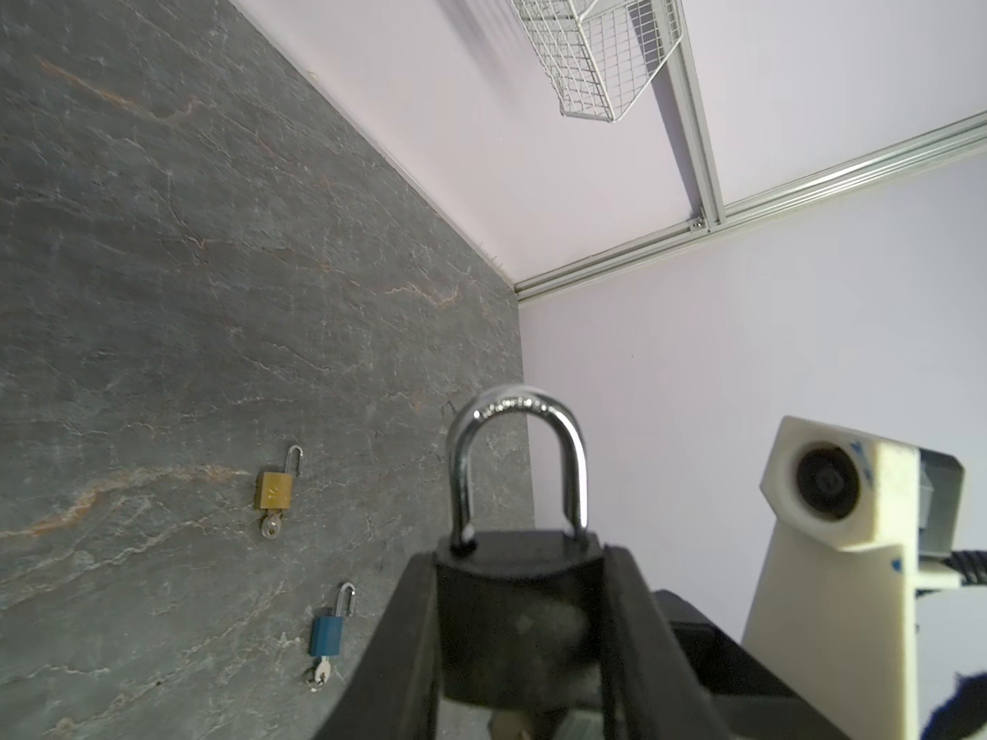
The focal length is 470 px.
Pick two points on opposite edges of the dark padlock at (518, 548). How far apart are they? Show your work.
Real span ≈ 3.1 cm
Edge pixels: (438, 548), (601, 548)
Span in the image = 601 - 438 = 163 px
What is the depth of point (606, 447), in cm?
79.7
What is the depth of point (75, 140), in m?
0.309
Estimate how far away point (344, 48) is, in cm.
54.5
